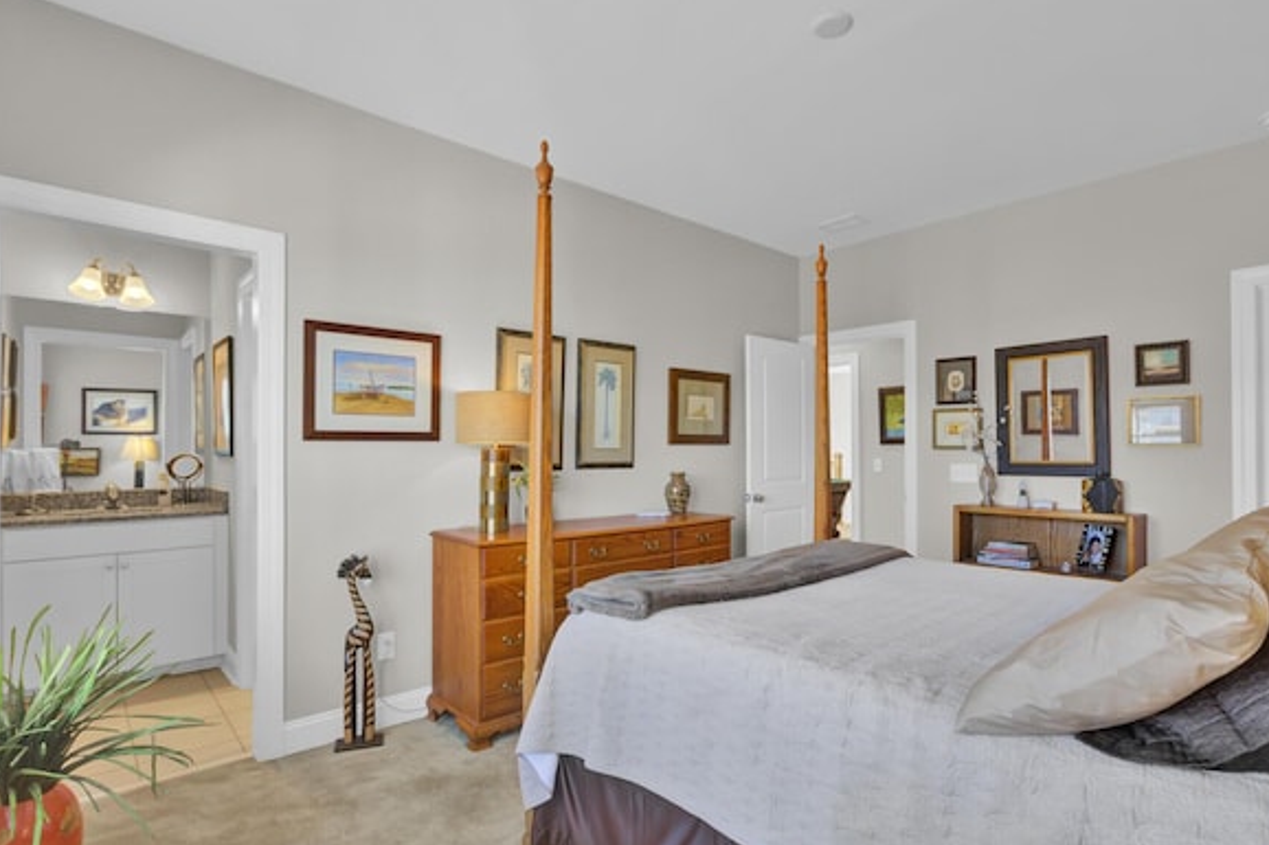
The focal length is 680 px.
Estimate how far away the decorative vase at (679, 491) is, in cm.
391.4
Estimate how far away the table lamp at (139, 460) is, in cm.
415.2
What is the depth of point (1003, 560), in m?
3.797
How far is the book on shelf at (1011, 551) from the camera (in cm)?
383.8
